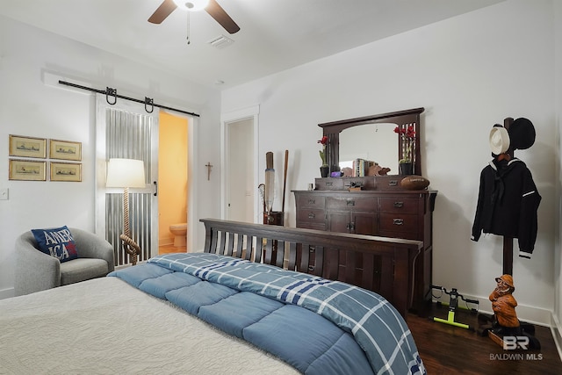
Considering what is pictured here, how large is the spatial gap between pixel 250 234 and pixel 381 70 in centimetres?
260

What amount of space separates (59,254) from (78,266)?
308 mm

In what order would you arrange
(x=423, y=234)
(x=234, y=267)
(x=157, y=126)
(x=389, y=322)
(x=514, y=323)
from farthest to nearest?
(x=157, y=126)
(x=423, y=234)
(x=514, y=323)
(x=234, y=267)
(x=389, y=322)

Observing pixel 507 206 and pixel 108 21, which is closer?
pixel 507 206

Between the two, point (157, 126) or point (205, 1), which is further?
point (157, 126)

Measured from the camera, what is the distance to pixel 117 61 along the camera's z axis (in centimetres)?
373

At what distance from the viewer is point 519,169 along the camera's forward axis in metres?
2.27

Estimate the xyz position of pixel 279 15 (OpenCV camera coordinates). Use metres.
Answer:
(-0.01, -1.75, 2.86)

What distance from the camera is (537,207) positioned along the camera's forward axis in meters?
2.27

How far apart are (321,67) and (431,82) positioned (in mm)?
1463

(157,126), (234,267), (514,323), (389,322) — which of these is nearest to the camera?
(389,322)

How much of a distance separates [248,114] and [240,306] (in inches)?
156

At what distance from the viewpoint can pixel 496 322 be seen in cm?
227

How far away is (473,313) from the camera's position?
8.68ft

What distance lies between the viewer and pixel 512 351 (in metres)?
2.05

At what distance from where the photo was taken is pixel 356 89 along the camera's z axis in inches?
141

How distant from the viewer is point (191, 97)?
4.64 m

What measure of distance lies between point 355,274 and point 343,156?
7.16 ft

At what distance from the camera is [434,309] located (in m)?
2.76

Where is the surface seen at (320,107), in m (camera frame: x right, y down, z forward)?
(0.56, -1.11, 3.91)

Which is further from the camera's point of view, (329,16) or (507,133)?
(329,16)

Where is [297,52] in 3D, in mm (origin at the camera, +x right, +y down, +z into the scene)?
(212, -1767, 3672)

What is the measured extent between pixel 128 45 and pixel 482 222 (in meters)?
4.31
